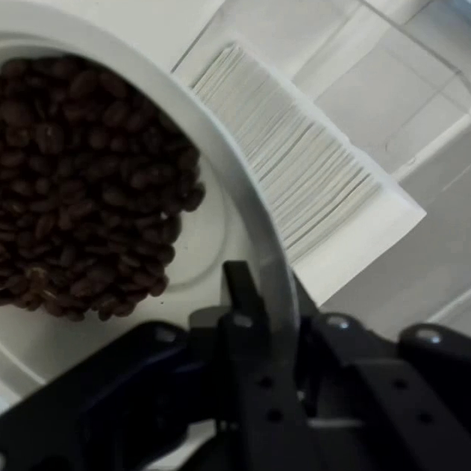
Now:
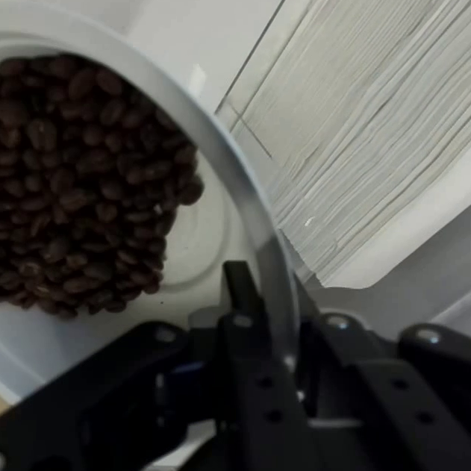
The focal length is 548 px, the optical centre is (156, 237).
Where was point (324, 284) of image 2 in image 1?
hidden
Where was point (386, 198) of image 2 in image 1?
hidden
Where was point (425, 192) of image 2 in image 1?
hidden
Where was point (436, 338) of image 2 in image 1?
on the gripper
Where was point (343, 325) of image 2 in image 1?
on the gripper
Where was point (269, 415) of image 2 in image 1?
on the gripper
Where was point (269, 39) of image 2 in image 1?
hidden
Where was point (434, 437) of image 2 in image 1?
on the gripper
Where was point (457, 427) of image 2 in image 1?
on the gripper
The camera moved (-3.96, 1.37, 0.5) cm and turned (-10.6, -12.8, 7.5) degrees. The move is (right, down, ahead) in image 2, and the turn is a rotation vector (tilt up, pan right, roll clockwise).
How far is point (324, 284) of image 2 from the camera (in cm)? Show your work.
Same point in image 1: hidden, so can't triangulate
Depth ≈ 40.4 cm
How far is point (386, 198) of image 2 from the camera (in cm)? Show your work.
Same point in image 1: hidden, so can't triangulate
Depth ≈ 36.5 cm
